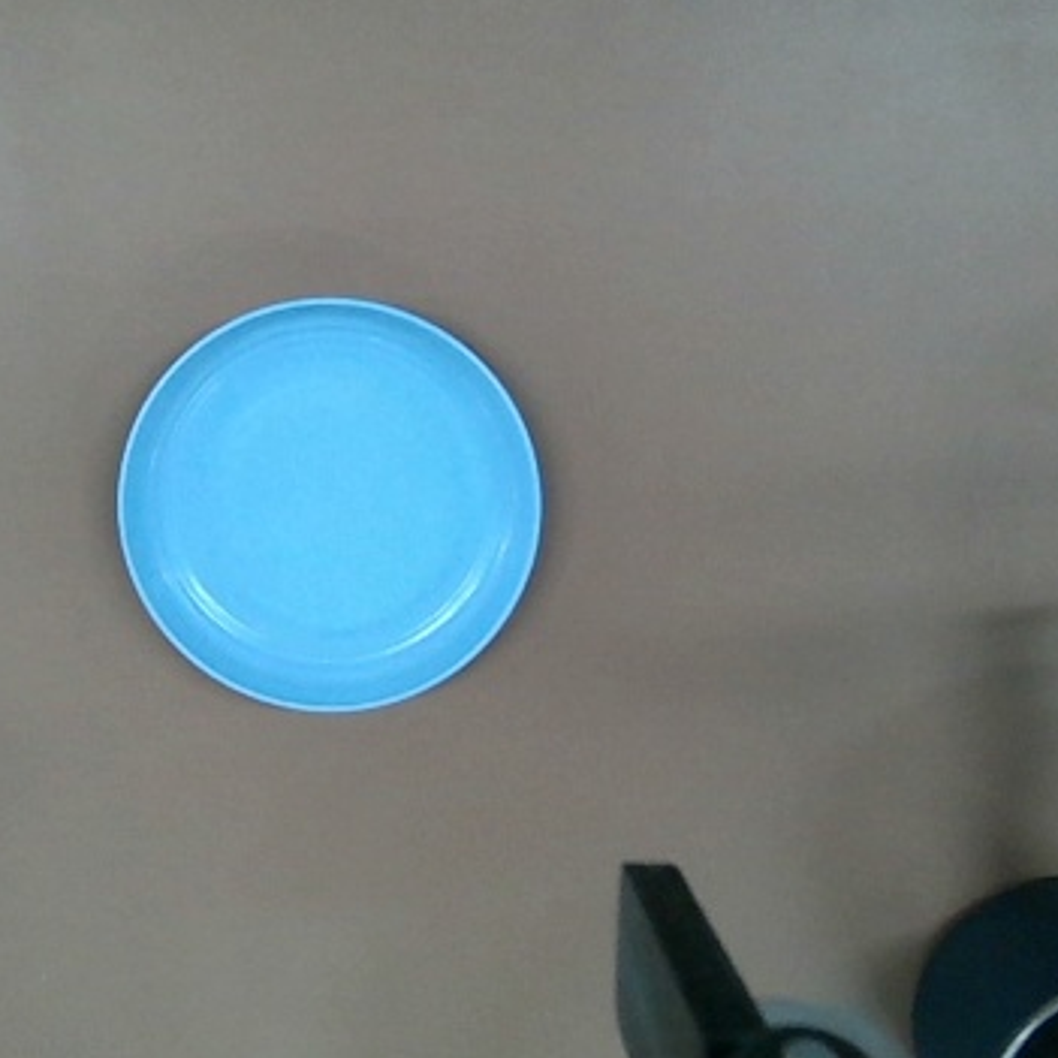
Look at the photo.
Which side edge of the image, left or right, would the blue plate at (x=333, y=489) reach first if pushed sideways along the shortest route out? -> Left
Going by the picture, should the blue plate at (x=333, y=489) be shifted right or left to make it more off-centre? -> Left
